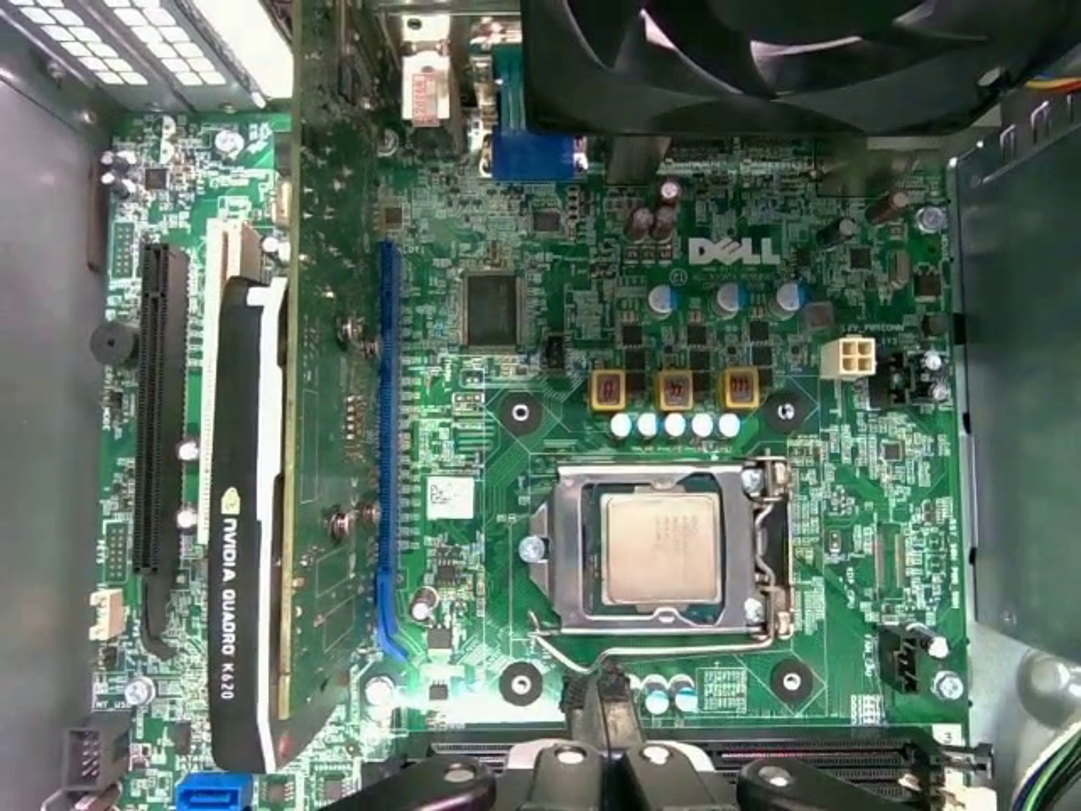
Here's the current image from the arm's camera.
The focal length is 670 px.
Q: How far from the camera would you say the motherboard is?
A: In this image, the depth of the motherboard is roughly 7.5 inches.
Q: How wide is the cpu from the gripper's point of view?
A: A grasp on the cpu requires a jaw opening of about 1.2 inches.
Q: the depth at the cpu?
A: From the look of it, the cpu is 7.1 inches from the camera.
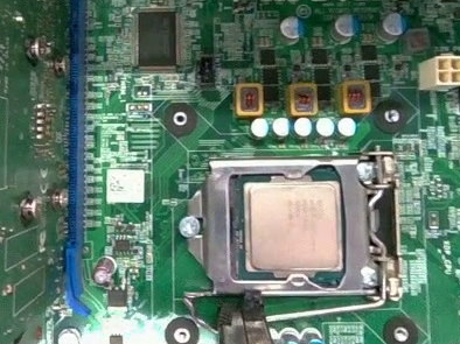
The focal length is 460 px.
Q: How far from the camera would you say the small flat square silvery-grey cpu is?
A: In this image, the depth of the small flat square silvery-grey cpu is roughly 6.1 inches.
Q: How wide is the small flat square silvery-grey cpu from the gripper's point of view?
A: A grasp on the small flat square silvery-grey cpu requires a jaw opening of about 1.2 inches.
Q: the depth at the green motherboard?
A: From the look of it, the green motherboard is 6.5 inches from the camera.
